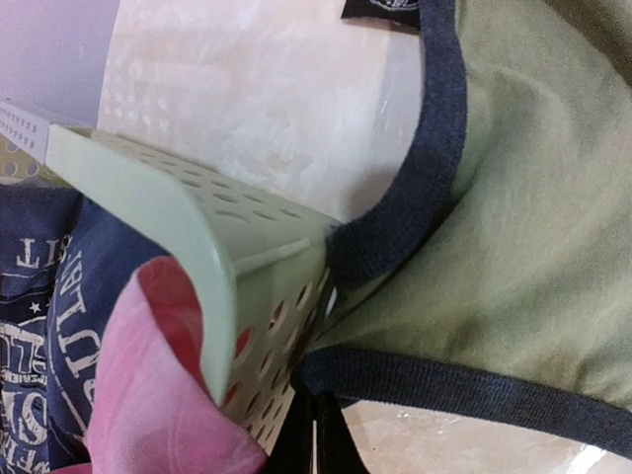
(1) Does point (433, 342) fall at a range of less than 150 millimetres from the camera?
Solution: Yes
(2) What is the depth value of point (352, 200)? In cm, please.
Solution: 12 centimetres
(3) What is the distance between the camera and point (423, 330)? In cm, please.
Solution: 11 centimetres
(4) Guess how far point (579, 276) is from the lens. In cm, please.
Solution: 9 centimetres
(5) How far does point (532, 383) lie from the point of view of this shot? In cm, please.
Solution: 9 centimetres
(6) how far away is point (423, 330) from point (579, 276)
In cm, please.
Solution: 6 centimetres
